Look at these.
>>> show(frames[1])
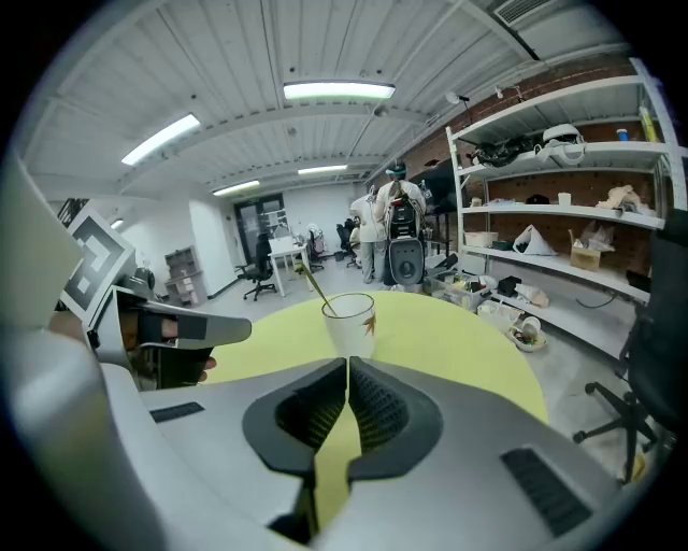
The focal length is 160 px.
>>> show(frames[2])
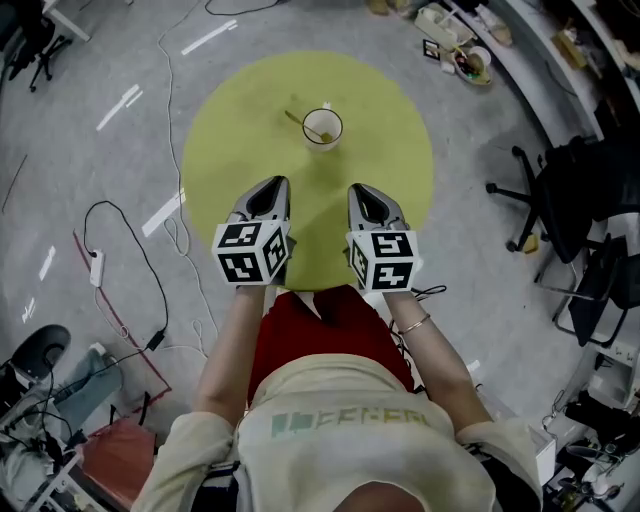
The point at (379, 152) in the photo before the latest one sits 424 centimeters from the camera.
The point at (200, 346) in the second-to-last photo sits 11 centimeters from the camera.
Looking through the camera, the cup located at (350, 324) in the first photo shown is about 23 centimeters away.
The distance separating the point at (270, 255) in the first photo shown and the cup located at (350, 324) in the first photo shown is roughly 287 centimeters.
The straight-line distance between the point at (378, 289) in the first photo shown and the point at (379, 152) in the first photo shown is 436 centimeters.
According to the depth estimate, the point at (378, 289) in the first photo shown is 267 centimeters from the camera.
